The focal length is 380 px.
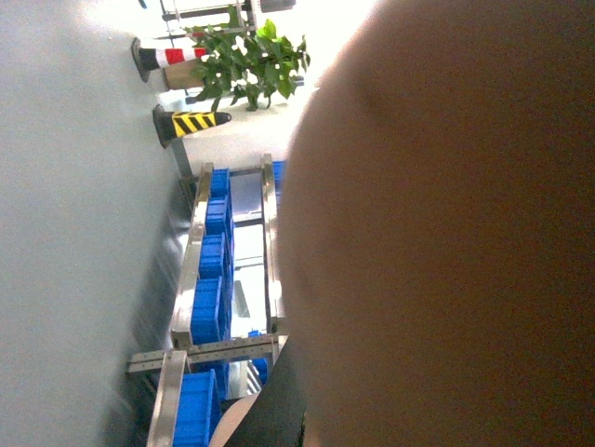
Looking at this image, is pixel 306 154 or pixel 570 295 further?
pixel 306 154

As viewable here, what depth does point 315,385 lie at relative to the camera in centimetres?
7.3

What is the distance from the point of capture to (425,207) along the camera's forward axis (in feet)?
0.17

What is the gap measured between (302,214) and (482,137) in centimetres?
3.2

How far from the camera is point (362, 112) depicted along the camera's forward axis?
2.42 inches

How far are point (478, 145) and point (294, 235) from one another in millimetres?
35

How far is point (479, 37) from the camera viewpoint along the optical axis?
2.07 inches

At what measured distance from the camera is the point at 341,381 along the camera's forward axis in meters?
0.07

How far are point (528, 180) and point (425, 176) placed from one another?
13mm

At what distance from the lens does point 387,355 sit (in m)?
0.06

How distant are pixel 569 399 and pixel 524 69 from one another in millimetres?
44

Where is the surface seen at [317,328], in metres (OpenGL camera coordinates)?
(0.002, -0.018, -0.069)

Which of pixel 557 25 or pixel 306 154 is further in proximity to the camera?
pixel 306 154

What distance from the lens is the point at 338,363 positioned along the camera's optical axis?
66 mm

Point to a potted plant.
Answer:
(245, 61)

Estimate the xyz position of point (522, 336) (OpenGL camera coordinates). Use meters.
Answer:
(0.029, -0.014, -0.049)

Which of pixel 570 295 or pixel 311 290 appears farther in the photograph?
pixel 311 290

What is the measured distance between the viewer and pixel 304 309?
0.07 metres
